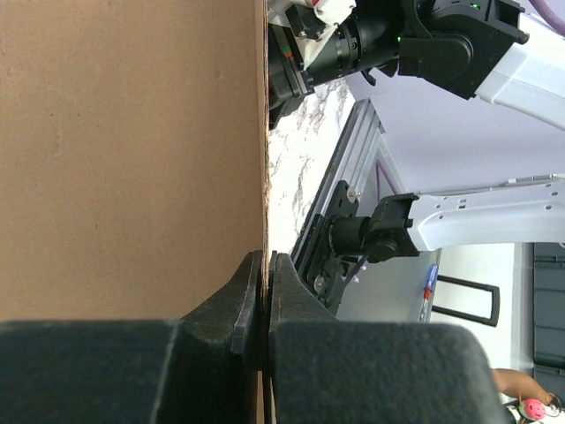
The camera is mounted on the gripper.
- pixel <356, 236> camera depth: 52.3 cm
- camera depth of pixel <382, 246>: 47.2 cm
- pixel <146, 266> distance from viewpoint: 16.0 cm
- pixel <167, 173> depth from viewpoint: 15.9 cm
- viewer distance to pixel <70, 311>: 15.9 cm
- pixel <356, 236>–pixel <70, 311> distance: 41.8 cm
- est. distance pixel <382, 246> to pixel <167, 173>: 37.0 cm
